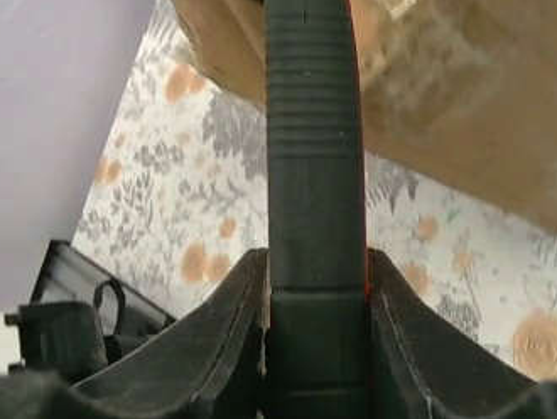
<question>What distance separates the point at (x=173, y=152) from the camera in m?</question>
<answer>About 0.721 meters</answer>
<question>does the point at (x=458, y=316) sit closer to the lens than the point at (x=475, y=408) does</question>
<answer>No</answer>
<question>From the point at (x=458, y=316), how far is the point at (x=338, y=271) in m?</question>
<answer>About 0.340 meters</answer>
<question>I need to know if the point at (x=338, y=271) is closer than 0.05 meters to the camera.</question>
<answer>No</answer>
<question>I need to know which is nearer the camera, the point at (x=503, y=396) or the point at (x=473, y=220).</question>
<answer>The point at (x=503, y=396)</answer>
